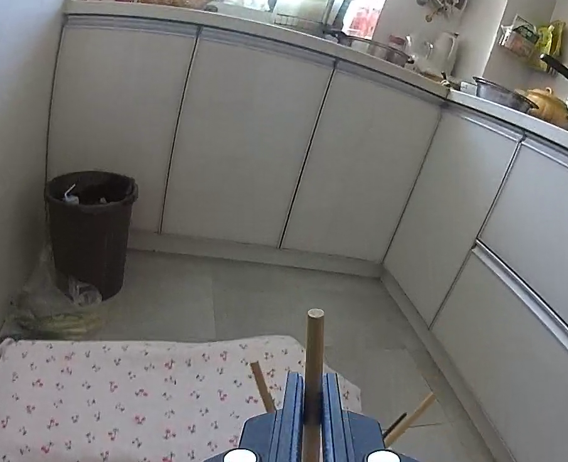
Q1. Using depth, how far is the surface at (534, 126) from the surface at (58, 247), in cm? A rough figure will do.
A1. 123

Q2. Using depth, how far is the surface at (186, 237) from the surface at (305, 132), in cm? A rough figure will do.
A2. 51

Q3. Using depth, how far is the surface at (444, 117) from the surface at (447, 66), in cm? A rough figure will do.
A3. 51

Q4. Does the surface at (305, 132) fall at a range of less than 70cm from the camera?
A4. No.

